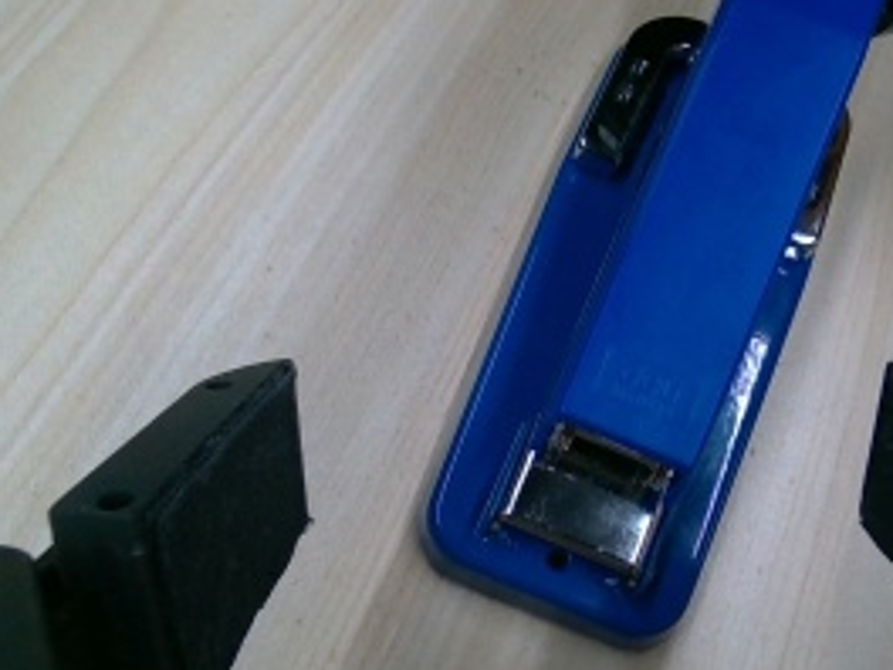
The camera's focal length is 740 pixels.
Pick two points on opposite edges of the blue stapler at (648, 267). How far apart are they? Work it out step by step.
True size ≈ 5.4 cm
Edge pixels: (540, 222), (787, 325)
Size in the image = √((787 − 540)² + (325 − 222)²) = 268 px
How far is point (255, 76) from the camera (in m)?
0.16
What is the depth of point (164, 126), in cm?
15.6
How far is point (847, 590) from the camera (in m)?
0.14
